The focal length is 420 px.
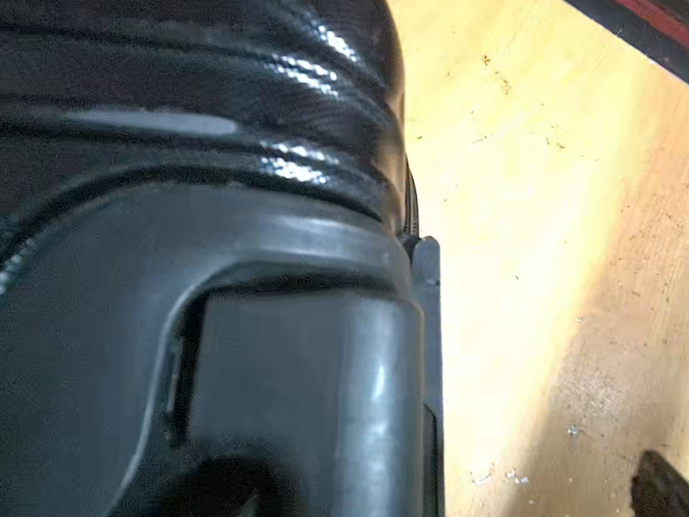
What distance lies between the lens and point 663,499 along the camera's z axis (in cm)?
7.1

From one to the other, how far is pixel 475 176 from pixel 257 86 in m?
0.271

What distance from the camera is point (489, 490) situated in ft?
0.887

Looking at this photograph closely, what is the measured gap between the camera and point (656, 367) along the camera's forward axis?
0.931ft

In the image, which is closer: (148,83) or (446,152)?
(148,83)

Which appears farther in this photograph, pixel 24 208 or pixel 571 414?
pixel 571 414

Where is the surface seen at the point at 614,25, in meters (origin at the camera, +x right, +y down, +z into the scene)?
(0.291, -0.239, 0.390)

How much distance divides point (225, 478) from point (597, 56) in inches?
17.28

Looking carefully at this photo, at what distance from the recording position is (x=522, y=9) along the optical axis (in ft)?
1.211

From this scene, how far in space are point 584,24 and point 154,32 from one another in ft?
1.397

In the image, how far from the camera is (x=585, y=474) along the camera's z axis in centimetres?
26.9

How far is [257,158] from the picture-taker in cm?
8.6

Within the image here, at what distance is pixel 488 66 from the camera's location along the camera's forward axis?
35.5 cm

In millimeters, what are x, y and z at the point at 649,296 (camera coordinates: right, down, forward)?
(246, 31, 297)

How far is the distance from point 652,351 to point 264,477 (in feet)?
1.075

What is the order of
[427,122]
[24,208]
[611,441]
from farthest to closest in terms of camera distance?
[427,122] → [611,441] → [24,208]

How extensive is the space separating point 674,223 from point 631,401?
15.2 cm

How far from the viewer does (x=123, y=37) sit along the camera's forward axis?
8.9 cm

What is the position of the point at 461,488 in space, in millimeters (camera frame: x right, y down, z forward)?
(78, 139, 271)

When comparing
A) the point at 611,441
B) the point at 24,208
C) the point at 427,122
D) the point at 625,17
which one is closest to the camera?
the point at 24,208

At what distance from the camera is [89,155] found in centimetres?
8.6

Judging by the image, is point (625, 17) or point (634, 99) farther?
point (625, 17)

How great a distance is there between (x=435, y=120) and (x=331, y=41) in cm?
26.7
